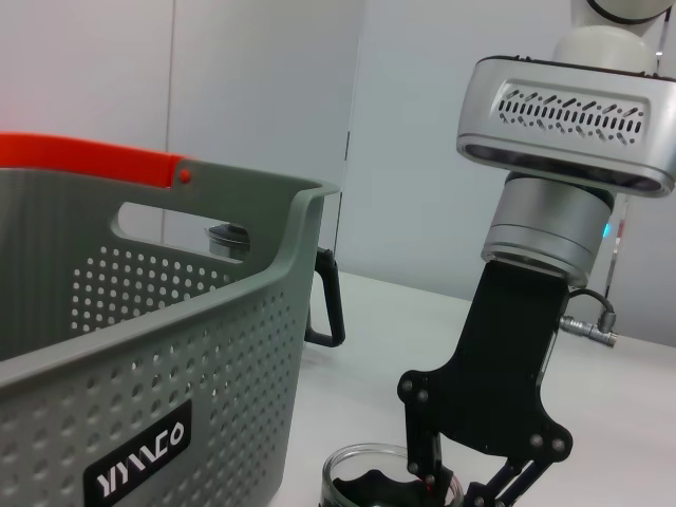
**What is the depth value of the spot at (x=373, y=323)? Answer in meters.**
0.751 meters

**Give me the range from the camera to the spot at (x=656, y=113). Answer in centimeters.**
27.6 centimeters

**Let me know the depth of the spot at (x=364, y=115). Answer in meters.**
0.974 meters

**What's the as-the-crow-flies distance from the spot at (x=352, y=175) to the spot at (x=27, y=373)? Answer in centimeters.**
84.4 centimeters

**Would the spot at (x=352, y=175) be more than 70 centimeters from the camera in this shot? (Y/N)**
Y

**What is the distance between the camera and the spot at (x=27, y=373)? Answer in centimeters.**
17.5 centimeters

